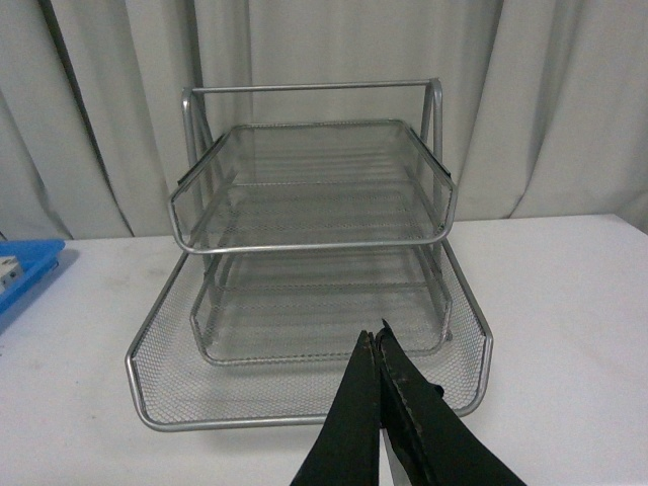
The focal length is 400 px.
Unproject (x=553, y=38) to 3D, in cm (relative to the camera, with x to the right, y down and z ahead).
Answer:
(32.7, -29.9, 57.1)

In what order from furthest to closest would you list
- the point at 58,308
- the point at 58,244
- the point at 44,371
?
the point at 58,244 → the point at 58,308 → the point at 44,371

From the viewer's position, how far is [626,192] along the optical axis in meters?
0.696

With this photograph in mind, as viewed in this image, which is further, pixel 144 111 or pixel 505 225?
pixel 505 225

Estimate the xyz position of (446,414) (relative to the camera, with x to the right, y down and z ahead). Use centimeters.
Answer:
(2.1, 2.9, 6.9)

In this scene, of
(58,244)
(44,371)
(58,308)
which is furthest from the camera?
(58,244)

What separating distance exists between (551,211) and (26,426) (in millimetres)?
803

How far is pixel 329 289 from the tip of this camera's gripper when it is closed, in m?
0.466

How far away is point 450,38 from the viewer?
558 millimetres

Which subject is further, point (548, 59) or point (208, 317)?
point (548, 59)

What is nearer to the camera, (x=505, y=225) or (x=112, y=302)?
(x=112, y=302)

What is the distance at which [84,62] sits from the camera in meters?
0.551

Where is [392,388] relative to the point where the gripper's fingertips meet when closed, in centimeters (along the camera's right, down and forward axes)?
(0.5, 0.4, -2.4)

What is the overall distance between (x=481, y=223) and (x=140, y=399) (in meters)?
0.630

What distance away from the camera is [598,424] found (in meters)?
0.372

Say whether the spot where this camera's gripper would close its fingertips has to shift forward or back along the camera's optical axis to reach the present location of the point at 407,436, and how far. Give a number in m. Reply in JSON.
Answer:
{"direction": "back", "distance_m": 0.031}

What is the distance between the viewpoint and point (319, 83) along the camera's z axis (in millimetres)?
591

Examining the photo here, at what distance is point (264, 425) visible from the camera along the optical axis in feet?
0.910

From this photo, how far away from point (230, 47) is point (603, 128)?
57.8cm

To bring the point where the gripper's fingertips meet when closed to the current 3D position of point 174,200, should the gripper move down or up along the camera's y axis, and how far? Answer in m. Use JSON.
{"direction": "up", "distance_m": 0.067}

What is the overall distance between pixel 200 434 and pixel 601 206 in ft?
2.421

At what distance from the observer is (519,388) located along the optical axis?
0.411 m

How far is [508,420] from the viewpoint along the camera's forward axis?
379mm

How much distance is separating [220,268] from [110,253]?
0.244 meters

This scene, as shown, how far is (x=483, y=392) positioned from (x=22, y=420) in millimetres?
436

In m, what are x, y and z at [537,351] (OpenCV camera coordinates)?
(0.242, 0.118, 0.456)

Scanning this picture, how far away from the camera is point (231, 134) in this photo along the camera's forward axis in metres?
0.600
